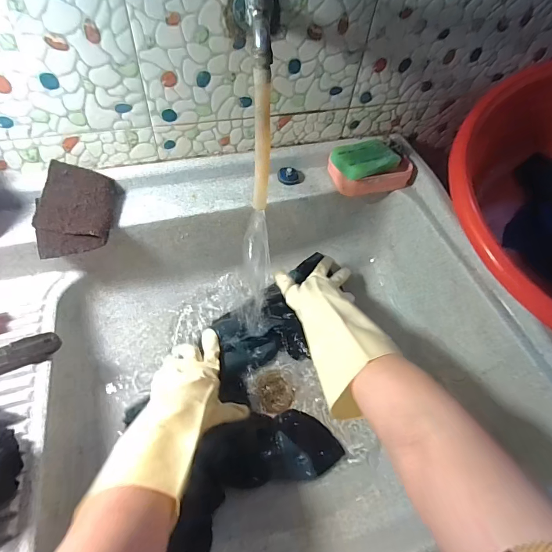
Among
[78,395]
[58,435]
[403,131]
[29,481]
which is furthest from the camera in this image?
[403,131]

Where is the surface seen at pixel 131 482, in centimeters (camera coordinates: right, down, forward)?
(-11.7, 16.7, 28.7)

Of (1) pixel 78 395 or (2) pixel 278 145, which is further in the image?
(2) pixel 278 145

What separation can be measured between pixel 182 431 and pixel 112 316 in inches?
11.20

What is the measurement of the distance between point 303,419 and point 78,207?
0.438 m

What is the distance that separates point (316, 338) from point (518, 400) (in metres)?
0.265

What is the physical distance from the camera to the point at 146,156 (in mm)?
517

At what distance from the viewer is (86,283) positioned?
0.546 metres

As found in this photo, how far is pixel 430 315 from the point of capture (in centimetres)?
57.5

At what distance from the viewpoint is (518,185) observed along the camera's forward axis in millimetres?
646

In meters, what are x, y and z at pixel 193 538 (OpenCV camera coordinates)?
(-0.101, 0.321, 0.433)

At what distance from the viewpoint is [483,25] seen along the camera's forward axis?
0.506m

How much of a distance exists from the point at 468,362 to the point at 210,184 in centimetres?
46.9

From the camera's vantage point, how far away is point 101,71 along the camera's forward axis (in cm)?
41.0

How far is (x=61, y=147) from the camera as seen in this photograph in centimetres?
46.8

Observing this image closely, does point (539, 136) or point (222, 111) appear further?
point (539, 136)

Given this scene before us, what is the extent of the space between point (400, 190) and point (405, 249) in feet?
0.320

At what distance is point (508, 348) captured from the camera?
448 mm

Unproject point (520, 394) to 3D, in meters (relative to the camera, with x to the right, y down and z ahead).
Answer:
(0.307, 0.149, 0.445)

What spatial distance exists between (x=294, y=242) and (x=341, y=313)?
225 mm

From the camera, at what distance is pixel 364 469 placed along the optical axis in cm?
50.3

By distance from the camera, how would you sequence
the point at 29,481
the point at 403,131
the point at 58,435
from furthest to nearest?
the point at 403,131, the point at 58,435, the point at 29,481

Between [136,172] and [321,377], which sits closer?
[321,377]
